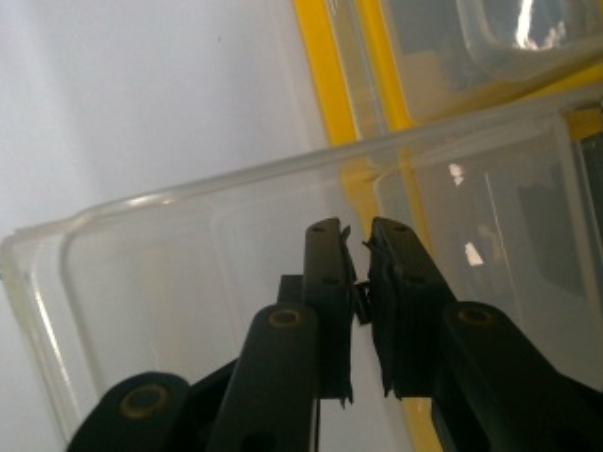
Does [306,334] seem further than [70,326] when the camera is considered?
No

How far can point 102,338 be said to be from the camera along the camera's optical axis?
0.252 metres

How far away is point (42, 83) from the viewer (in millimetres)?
241

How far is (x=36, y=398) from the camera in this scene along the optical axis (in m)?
0.253

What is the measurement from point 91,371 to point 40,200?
4.21 inches

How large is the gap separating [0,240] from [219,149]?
0.453ft

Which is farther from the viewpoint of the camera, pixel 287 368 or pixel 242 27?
pixel 242 27

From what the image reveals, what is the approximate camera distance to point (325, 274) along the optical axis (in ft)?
0.279

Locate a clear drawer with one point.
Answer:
(157, 202)

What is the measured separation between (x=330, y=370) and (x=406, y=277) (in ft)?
0.078

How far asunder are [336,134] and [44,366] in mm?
222

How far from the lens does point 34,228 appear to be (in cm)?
24.6

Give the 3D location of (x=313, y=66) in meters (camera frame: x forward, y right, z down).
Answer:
(0.222, 0.007, -0.087)

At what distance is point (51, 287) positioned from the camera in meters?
0.249

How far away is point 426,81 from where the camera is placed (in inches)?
4.89

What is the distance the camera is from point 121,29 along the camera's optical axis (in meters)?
0.240

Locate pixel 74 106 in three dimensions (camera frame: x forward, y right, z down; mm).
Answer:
(242, -131, -69)

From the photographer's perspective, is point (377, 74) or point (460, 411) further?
point (377, 74)
